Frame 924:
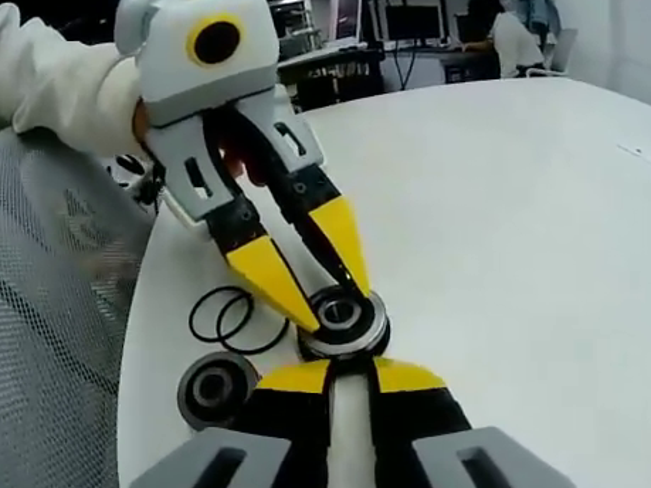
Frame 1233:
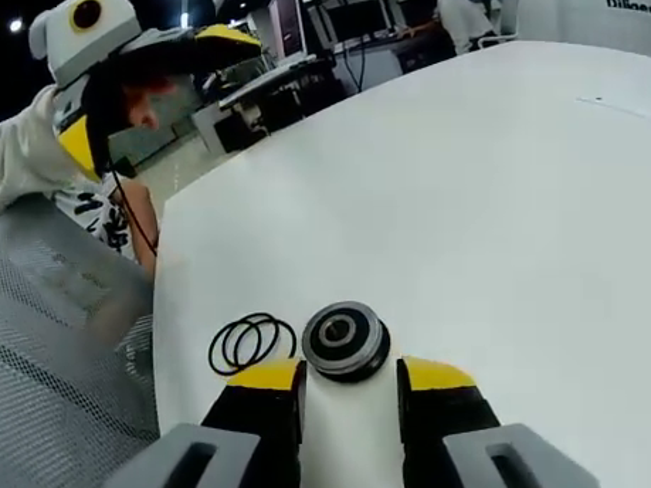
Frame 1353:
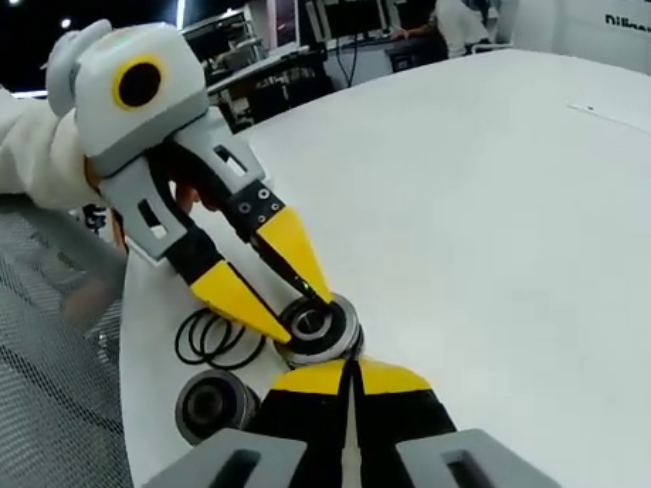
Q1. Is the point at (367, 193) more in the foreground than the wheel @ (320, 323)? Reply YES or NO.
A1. NO

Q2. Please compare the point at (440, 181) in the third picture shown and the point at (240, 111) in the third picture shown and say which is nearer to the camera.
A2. point at (440, 181) in the third picture shown

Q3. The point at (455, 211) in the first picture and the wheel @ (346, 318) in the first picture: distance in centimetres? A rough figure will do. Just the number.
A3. 13

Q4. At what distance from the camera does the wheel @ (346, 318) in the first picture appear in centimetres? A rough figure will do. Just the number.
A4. 13

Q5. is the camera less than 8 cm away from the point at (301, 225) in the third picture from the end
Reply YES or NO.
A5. NO

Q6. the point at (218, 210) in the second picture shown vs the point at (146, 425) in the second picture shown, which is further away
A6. point at (218, 210) in the second picture shown

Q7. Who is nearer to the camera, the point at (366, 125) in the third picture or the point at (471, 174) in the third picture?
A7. point at (471, 174) in the third picture

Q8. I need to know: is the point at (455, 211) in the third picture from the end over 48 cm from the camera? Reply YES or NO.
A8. NO

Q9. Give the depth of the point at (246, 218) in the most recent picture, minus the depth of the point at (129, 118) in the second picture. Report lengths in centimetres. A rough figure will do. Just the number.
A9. -6

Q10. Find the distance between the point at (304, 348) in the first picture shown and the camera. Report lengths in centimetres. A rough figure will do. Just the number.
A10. 13

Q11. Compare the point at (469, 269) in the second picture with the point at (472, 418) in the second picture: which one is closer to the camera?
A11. point at (472, 418) in the second picture

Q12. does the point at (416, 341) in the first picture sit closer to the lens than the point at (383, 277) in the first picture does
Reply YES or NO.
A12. YES

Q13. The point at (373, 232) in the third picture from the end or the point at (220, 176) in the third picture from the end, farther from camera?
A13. point at (373, 232) in the third picture from the end

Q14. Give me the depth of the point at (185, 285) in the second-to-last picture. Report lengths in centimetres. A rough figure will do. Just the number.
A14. 27

